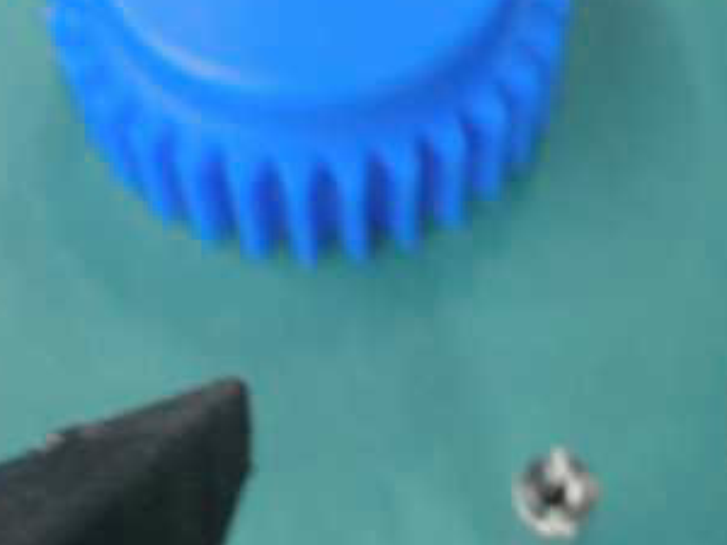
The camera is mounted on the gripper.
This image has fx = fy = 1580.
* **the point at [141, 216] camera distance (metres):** 0.29
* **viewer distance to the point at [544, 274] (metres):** 0.28
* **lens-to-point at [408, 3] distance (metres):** 0.26
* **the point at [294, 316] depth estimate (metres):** 0.28
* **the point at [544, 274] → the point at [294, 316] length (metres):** 0.05
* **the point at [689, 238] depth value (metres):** 0.28
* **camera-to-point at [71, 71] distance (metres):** 0.27
